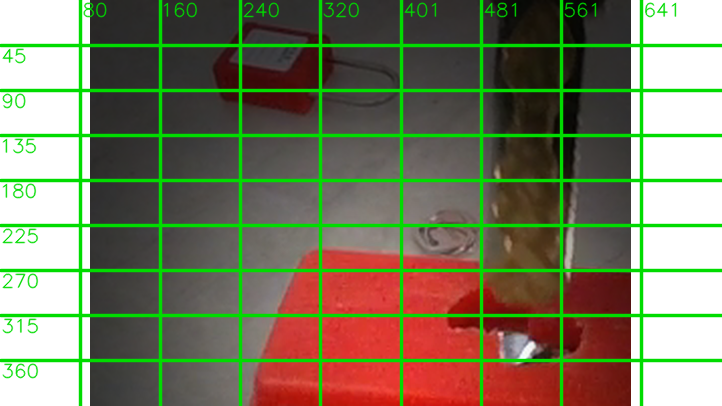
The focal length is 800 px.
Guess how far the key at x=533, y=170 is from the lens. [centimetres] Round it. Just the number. 6
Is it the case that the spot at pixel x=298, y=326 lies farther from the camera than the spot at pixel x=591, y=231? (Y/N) N
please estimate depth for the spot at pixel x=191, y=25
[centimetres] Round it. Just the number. 45
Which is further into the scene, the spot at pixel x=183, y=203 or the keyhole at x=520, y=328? spot at pixel x=183, y=203
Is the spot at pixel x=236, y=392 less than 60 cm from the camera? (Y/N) Y
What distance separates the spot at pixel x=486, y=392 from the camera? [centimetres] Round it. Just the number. 6
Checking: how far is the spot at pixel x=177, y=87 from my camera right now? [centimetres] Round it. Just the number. 41
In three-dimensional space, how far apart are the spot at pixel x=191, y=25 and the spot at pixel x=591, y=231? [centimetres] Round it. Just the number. 25
